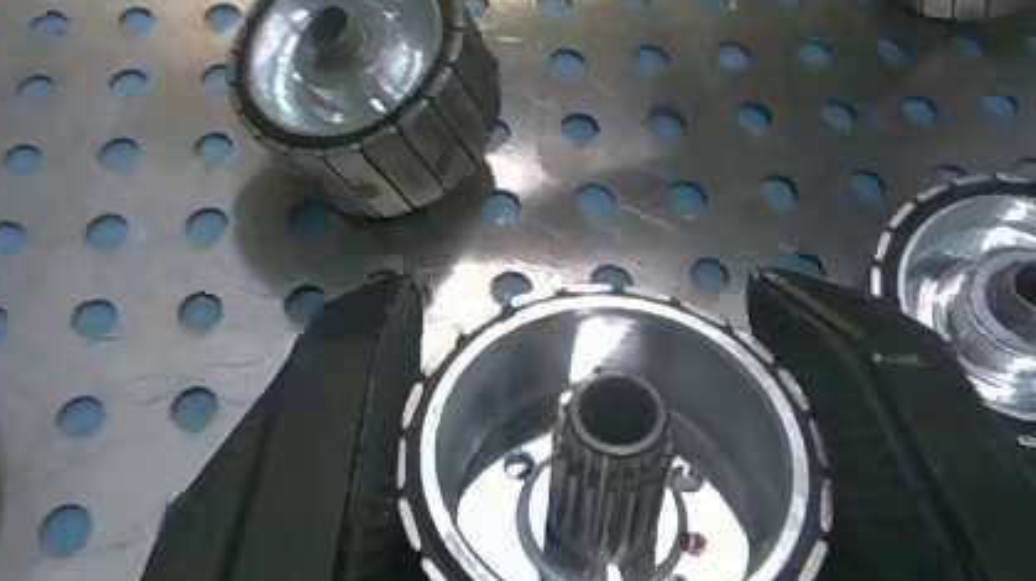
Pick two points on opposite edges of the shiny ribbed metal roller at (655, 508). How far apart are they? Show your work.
Actual size: about 3.5 cm
Endpoints: (418, 559), (825, 472)
Apparent size = sqrt((825 - 418)^2 + (559 - 472)^2) = 416 px
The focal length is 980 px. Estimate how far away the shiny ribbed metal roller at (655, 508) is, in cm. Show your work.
Depth = focal length * actual size / apparent size = 980 * 3.5 / 416 = 8.2 cm
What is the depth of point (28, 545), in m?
0.121
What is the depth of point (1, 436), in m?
0.129
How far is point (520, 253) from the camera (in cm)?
15.0
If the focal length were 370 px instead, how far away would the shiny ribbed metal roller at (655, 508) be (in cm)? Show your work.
Depth = focal length * actual size / apparent size = 370 * 3.5 / 416 = 3.1 cm
